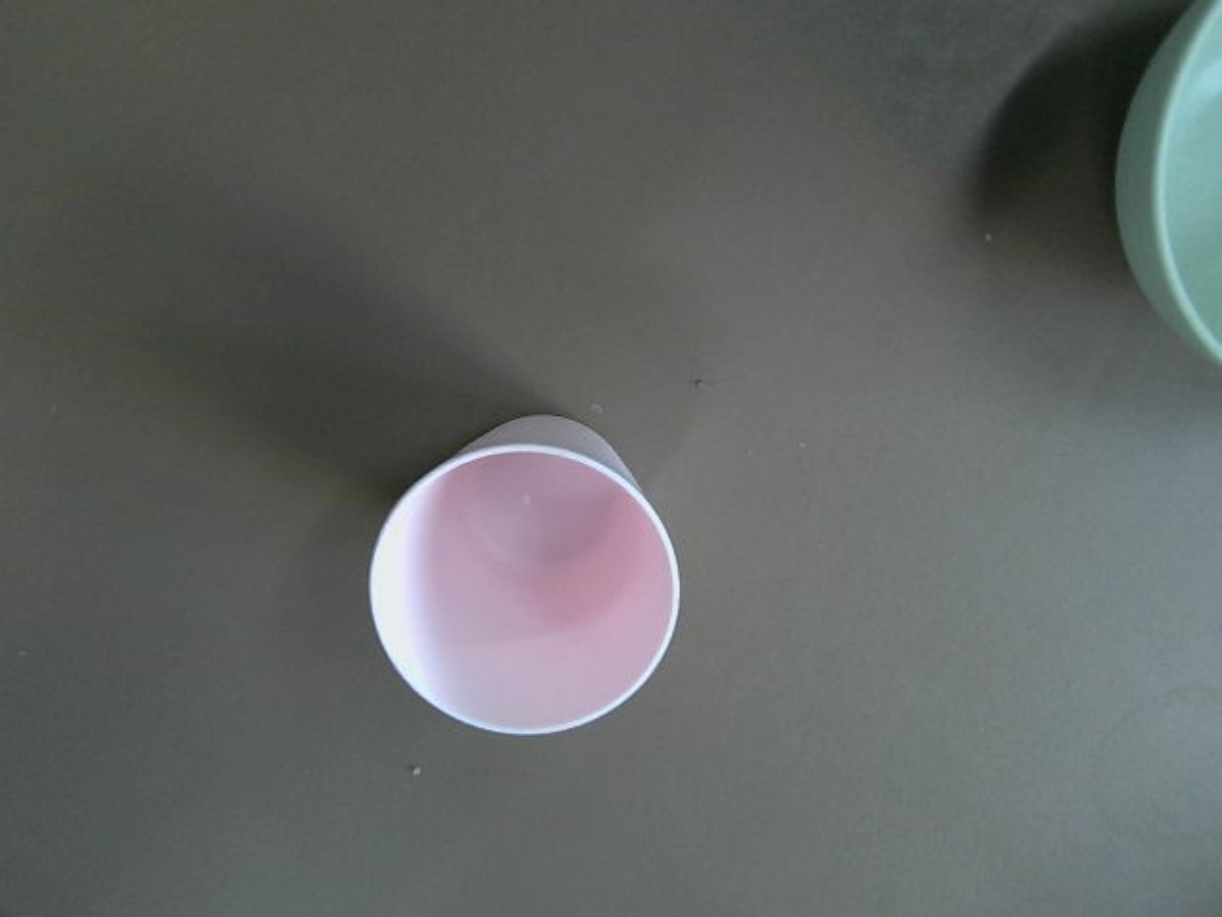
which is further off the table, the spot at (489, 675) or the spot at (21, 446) The spot at (489, 675).
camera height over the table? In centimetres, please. 28.6 cm.
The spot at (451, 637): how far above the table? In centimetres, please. 5.5 cm.
